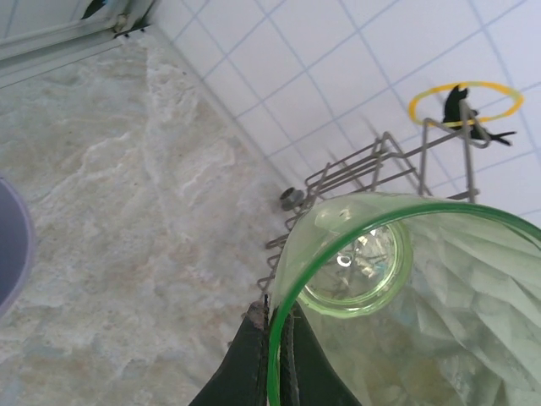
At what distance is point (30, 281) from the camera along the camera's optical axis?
0.239m

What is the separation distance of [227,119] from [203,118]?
4.7cm

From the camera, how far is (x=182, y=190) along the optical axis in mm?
358

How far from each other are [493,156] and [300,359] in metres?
0.416

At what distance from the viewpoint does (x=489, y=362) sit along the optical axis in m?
0.132

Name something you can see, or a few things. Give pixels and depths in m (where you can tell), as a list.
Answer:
- green cup [439, 321]
- matt marbled table [101, 211]: 0.292 m

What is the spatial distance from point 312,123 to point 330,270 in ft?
1.024

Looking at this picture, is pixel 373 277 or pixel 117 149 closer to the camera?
pixel 373 277

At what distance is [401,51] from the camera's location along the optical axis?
0.352m

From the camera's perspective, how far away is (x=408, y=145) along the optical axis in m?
0.411

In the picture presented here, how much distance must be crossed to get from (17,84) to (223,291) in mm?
266

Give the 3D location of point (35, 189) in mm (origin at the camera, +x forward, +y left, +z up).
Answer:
(262, 187, 12)

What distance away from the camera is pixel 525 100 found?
33.6cm

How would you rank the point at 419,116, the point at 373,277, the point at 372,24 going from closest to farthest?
the point at 373,277
the point at 372,24
the point at 419,116

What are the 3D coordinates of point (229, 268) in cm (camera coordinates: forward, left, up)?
(36.6, 4.4, -7.0)

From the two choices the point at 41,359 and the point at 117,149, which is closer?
the point at 41,359

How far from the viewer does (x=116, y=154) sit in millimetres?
320

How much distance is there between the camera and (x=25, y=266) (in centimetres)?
13.5
